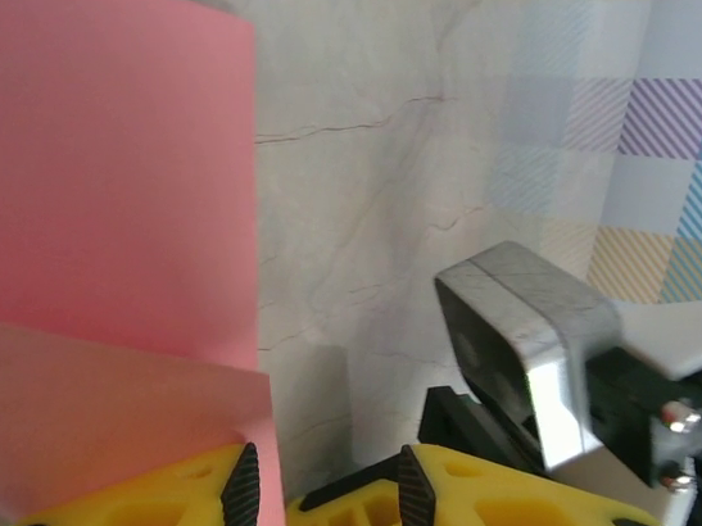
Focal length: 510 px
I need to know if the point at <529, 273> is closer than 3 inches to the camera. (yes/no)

no

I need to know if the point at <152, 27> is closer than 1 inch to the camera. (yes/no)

no

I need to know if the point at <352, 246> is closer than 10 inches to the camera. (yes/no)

yes

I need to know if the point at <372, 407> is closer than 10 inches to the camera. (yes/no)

yes

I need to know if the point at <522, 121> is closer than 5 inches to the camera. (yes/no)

no

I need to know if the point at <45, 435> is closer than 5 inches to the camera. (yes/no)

yes

